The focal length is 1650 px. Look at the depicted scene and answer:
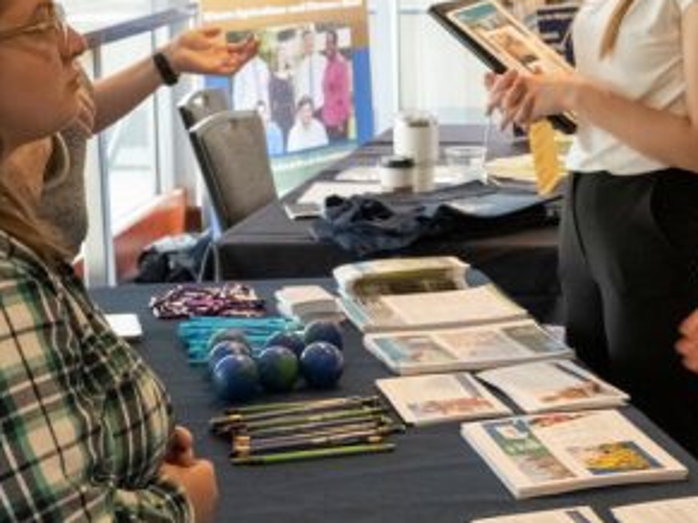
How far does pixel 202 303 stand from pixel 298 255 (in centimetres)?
65

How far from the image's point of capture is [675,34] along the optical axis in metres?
2.45

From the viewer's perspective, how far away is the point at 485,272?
3322 millimetres

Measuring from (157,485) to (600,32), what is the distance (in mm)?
1309

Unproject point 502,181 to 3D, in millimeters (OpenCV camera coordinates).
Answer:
(357, -187, 3844)

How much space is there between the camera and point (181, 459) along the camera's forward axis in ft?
5.51

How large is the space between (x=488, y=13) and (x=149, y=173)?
4.74 metres

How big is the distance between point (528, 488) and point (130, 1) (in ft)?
17.0

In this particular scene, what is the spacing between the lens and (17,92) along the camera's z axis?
4.61 feet

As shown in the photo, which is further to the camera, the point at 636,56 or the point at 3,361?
the point at 636,56

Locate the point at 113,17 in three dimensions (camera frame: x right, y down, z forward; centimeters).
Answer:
(-85, -89, 617)

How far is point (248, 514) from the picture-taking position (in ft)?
6.24

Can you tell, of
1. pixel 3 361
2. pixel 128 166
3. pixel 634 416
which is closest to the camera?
pixel 3 361

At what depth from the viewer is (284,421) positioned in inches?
85.7

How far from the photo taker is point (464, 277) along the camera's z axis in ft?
9.67

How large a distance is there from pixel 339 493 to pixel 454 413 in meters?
0.28

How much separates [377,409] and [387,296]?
608mm

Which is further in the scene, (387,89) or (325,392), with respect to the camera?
(387,89)

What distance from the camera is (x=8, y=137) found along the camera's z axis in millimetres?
1431

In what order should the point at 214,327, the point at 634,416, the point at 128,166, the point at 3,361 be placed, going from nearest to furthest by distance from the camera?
1. the point at 3,361
2. the point at 634,416
3. the point at 214,327
4. the point at 128,166

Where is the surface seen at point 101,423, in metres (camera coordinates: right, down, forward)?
(-0.20, 0.13, 1.40)

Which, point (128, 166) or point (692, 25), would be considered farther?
point (128, 166)

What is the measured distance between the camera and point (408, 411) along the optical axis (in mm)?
2190
